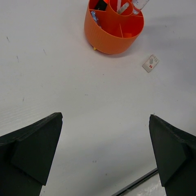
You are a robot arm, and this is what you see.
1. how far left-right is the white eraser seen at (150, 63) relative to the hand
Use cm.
Centering the tool tip on the white eraser seen at (150, 63) calls for a sideways translation of 12.4 cm right.
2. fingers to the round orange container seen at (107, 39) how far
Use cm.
The gap from the gripper tips to the round orange container seen at (107, 39) is around 28.3 cm.
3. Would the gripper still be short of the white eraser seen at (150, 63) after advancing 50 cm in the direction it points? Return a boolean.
False
